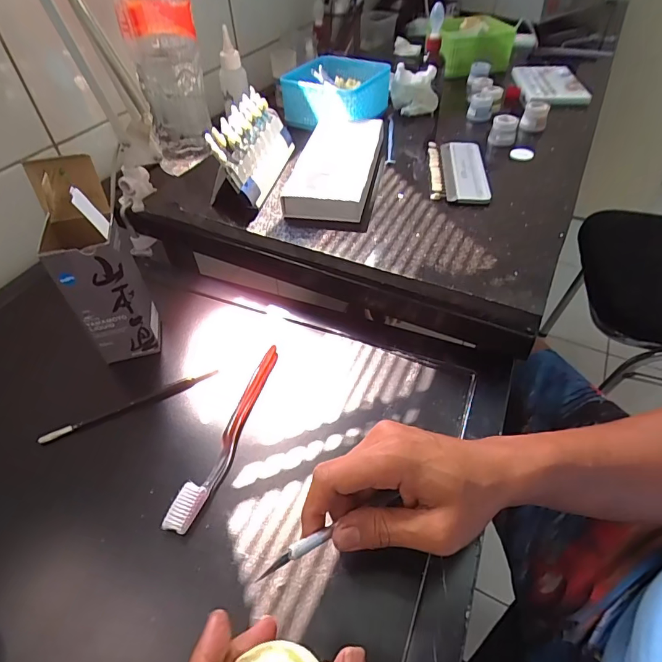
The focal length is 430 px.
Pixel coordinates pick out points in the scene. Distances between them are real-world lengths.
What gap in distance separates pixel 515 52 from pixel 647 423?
807 mm

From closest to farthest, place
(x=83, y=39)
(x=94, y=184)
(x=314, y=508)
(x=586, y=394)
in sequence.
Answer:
1. (x=314, y=508)
2. (x=94, y=184)
3. (x=83, y=39)
4. (x=586, y=394)

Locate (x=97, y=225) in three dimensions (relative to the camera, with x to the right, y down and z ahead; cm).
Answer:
(-18.8, -8.5, 34.4)

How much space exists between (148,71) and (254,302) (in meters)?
0.31

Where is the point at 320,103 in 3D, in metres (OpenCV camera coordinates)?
(-0.014, -0.314, 0.590)

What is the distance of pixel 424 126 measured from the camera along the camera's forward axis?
0.69 meters

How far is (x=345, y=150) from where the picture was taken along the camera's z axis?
0.70m

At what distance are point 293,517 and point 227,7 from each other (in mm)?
728

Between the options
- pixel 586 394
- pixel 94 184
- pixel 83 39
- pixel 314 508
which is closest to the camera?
pixel 314 508

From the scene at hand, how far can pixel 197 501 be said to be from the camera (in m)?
0.34

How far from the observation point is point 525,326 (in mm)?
381

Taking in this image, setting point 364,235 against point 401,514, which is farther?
point 364,235

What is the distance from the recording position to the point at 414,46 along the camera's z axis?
88.2 cm

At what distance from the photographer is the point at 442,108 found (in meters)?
0.80

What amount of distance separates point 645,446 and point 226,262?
44.7 centimetres

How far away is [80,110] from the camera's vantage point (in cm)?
55.4

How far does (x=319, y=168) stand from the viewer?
2.513ft

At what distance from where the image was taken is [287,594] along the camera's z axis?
0.30 m

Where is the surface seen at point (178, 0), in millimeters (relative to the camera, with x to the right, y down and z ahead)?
(-165, -358, 462)

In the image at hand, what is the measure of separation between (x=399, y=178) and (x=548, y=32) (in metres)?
0.78

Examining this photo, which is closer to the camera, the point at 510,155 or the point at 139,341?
the point at 139,341

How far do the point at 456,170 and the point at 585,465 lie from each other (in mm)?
367

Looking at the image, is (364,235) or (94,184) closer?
(94,184)
